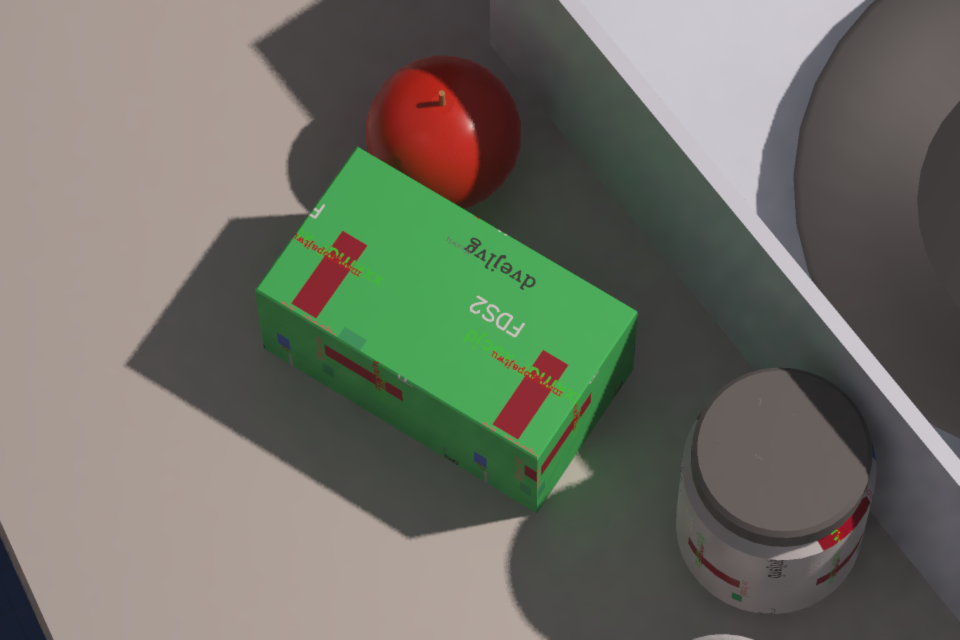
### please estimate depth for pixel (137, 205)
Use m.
1.70 meters, roughly.

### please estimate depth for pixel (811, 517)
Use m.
1.55 meters, roughly.

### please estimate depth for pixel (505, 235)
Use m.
1.62 meters, roughly.

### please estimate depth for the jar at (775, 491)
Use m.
1.55 meters, roughly.

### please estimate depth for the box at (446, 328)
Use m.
1.61 meters, roughly.

